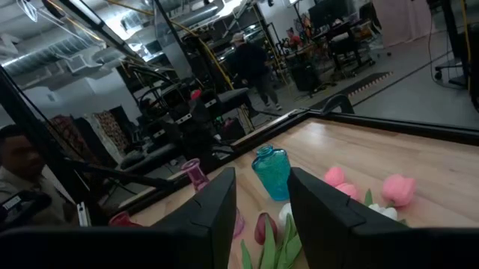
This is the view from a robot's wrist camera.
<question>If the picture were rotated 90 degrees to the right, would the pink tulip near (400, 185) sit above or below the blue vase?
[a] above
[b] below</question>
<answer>[b] below</answer>
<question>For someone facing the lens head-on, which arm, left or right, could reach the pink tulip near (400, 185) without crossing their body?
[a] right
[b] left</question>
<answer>[b] left</answer>
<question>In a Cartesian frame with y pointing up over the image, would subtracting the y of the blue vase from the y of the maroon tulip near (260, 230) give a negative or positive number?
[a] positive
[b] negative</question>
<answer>[b] negative</answer>
